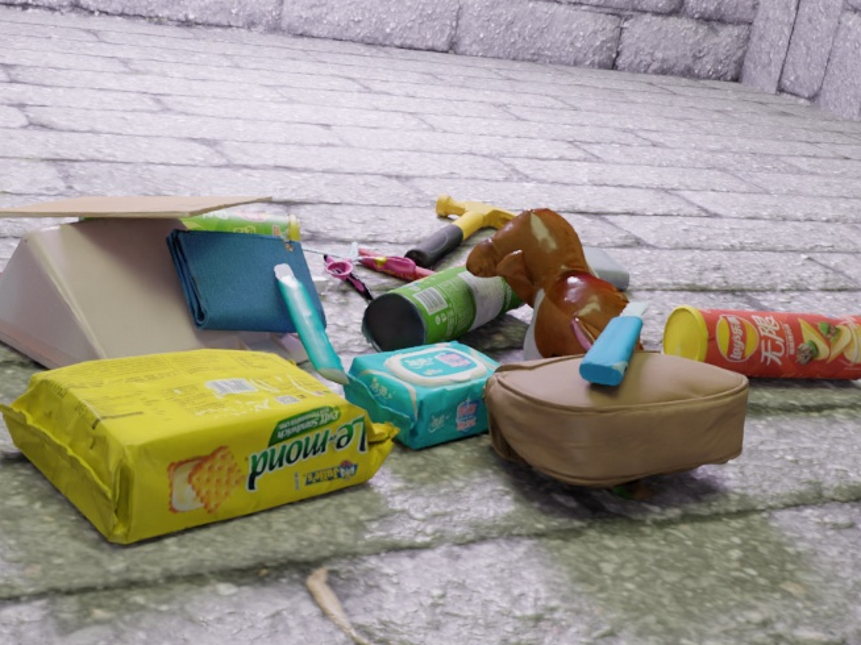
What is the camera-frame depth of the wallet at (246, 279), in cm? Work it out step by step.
Opposite edges: (167, 236), (325, 324)
True span across the view ≈ 16.1 cm
Span in the image = √((325 − 167)² + (324 − 236)²) = 181 px
Focal length ≈ 1210 px
Distance = focal length × true span / span in the image = 1210 × 16.1 / 181 = 107.6 cm
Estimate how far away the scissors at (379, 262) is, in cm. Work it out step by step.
Opposite edges: (348, 251), (430, 274)
True span across the view ≈ 9.3 cm
Span in the image = √((430 − 348)² + (274 − 251)²) = 85 px
Distance = focal length × true span / span in the image = 1210 × 9.3 / 85 = 132.4 cm
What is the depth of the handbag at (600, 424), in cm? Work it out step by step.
Opposite edges: (489, 430), (747, 409)
True span across the view ≈ 20.4 cm
Span in the image = √((747 − 489)² + (430 − 409)²) = 259 px
Distance = focal length × true span / span in the image = 1210 × 20.4 / 259 = 95.3 cm
